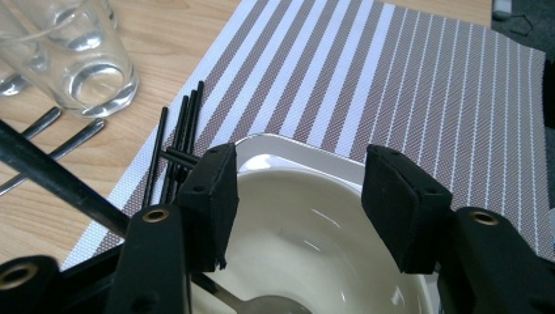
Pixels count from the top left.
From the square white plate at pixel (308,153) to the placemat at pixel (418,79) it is 0.13 meters.
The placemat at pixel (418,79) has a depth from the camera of 0.25 meters.
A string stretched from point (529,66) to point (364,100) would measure 0.17 meters.
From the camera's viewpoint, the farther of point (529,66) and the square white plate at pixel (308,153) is point (529,66).
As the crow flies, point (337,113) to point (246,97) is 0.08 meters.
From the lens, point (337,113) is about 0.23 meters away.
